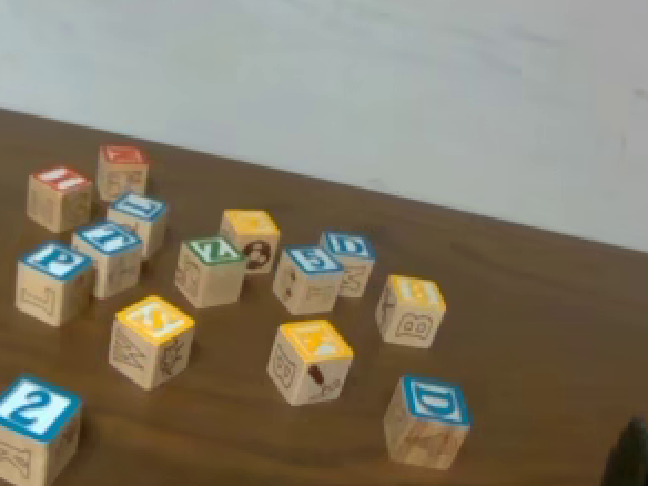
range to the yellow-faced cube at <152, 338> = 0.344m
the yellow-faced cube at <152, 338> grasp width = 0.043m
